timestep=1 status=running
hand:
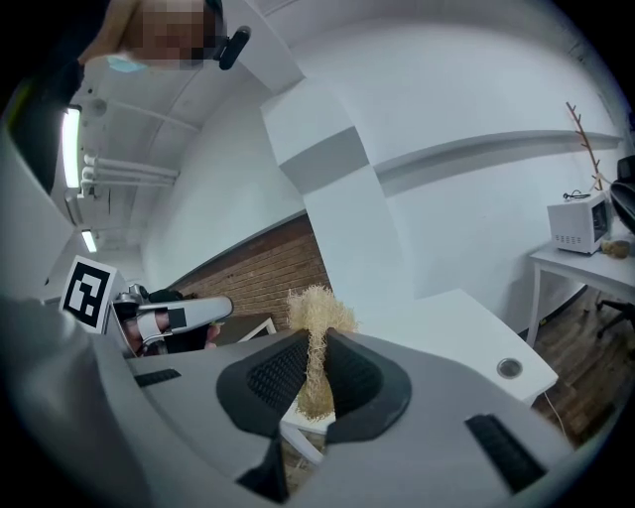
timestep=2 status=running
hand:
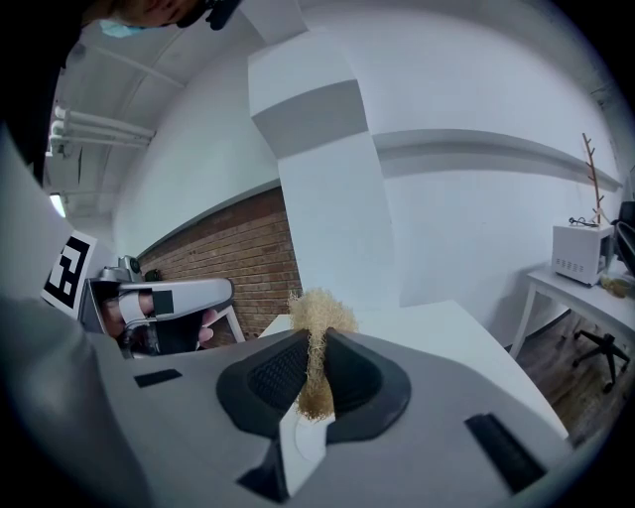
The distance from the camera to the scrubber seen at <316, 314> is 0.109 meters.
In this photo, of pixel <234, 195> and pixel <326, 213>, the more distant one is pixel <234, 195>.
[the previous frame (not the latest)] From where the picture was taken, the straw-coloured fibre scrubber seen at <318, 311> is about 0.110 meters away.
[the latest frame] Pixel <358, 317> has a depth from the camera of 0.555 meters.
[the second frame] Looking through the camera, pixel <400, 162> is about 0.596 meters away.
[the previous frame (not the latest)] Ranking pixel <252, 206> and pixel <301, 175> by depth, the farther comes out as pixel <252, 206>.
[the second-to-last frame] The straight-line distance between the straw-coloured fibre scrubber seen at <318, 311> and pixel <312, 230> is 0.924 meters.
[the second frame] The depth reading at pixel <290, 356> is 0.078 meters.
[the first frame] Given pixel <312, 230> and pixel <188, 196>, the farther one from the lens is pixel <188, 196>.
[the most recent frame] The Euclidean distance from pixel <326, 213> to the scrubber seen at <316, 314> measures 0.499 meters.
